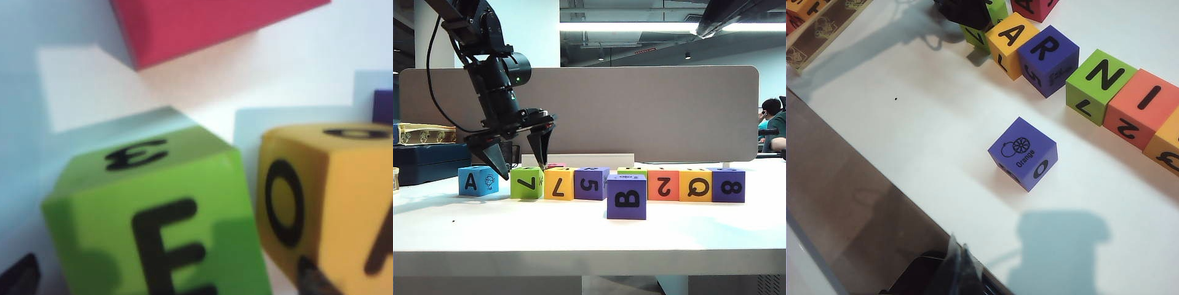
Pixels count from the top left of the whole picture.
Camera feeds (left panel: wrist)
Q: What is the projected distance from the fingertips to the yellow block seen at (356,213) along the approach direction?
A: around 11 mm
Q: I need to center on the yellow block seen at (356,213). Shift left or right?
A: right
